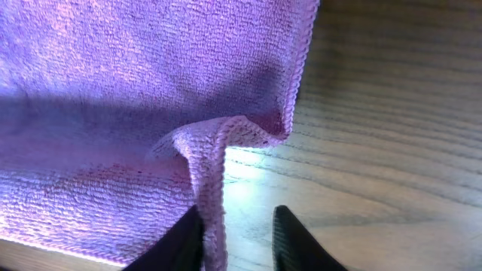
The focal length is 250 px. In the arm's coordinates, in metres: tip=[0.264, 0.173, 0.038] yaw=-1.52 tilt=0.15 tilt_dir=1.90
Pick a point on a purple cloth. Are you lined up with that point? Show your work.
Purple cloth: pixel (147, 82)
Where the gripper would land: (252, 156)
Offset right in the picture ~ -0.053 m
Offset up in the picture ~ 0.042 m
Picture right, in the arm's axes = (cos(yaw), sin(yaw)) = (cos(-1.52), sin(-1.52)) = (0.051, -0.999)
Picture up, in the arm's axes = (-sin(yaw), cos(yaw)) = (0.999, 0.051)
Move = offset right * picture right + offset up * picture up = -0.053 * (0.051, -0.999) + 0.042 * (0.999, 0.051) = (0.039, 0.055) m
Goal = tip + move = (0.264, 0.173) + (0.039, 0.055) = (0.303, 0.228) m
Length of the move = sqrt(0.039**2 + 0.055**2) = 0.067 m
Lined up (within 0.02 m)? 0.067 >= 0.02, so no
